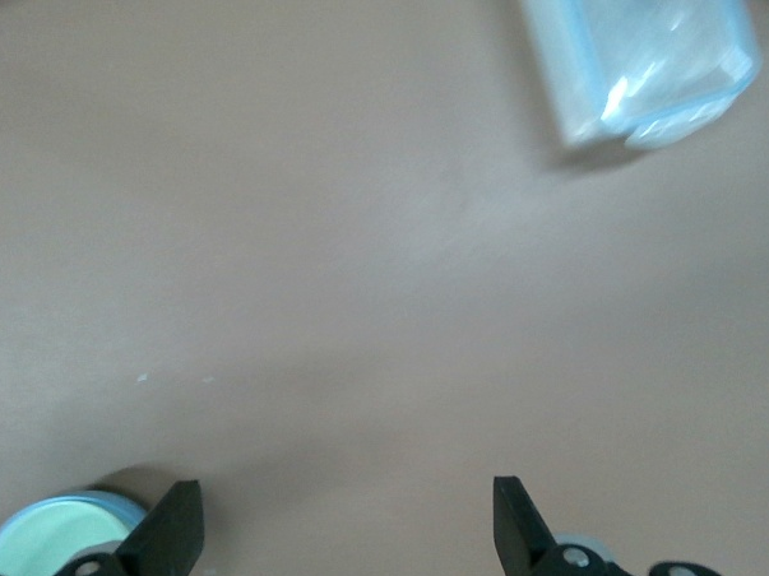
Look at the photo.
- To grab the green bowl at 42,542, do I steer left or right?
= left
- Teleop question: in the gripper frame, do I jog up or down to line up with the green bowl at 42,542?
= down
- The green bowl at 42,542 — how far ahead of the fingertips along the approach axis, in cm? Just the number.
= 21.5
